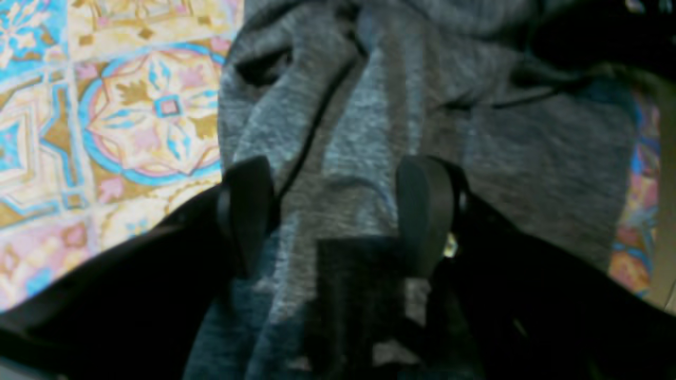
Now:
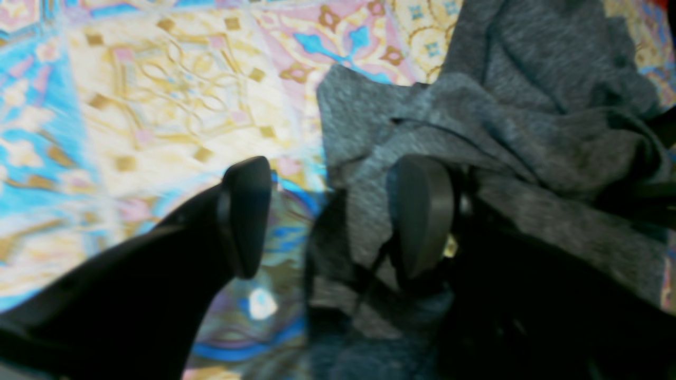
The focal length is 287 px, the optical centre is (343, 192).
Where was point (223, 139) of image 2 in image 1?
[169, 30]
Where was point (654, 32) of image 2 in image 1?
out of view
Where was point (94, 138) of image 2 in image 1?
[72, 29]
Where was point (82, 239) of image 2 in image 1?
[50, 96]
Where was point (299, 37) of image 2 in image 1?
out of view
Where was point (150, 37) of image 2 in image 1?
out of view
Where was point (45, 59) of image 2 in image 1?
out of view
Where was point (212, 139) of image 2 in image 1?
[161, 30]
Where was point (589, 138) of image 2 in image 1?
out of view
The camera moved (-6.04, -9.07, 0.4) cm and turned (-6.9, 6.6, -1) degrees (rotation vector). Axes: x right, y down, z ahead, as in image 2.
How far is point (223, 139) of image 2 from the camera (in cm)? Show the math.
In image 1: (169, 30)
Lens distortion: small
Corrected for the turn = (169, 30) rotated by (6.9, -6.6, 1) degrees = (106, -40)
Shift in y = -40 - 139 = -179 px
Pixels from centre = -40 - 192 = -232 px
Depth = (focal length * move down - pixels from centre * move ahead) / shift = (287 * (-9.07) - (-232) * 0.4) / (-179) = (-2603.09 - (-92.8)) / (-179) = -2510.29 / (-179) = 14.0 cm
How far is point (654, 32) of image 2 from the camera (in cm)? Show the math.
In image 1: out of view, so can't triangulate
Depth by eye ~ 21.7 cm
